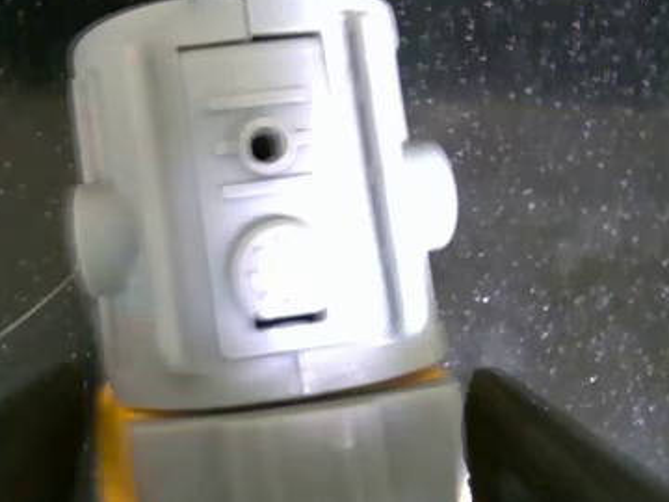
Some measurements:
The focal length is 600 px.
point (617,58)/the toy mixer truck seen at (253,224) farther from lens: point (617,58)
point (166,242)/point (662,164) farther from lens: point (662,164)
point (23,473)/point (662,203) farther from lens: point (662,203)
